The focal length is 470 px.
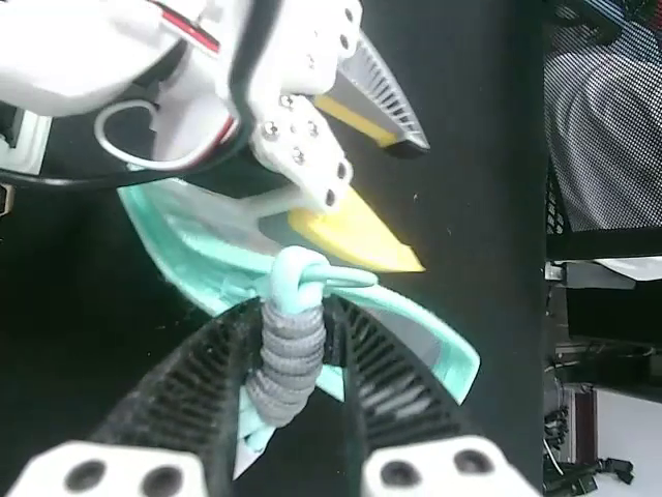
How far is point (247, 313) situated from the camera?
4.98 inches

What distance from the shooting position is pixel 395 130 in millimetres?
206

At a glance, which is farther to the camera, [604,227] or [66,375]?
[604,227]

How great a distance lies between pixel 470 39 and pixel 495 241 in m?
0.21

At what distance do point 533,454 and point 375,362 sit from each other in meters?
0.49

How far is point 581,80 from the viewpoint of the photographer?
2.186ft

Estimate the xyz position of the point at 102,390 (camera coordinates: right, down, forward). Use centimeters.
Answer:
(-13.2, 8.7, 27.9)

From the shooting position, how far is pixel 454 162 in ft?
1.54

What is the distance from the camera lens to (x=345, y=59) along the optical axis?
0.572 ft

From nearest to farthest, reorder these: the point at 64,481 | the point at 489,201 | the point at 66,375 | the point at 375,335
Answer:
the point at 64,481
the point at 375,335
the point at 66,375
the point at 489,201

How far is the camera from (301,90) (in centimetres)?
14.7

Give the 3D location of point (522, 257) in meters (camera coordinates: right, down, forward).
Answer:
(0.215, 0.015, 0.513)

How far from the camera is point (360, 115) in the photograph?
198mm

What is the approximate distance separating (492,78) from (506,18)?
0.255 ft

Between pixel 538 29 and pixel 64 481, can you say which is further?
pixel 538 29

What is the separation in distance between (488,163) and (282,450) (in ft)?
1.13

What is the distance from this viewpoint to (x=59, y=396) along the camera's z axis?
267 millimetres
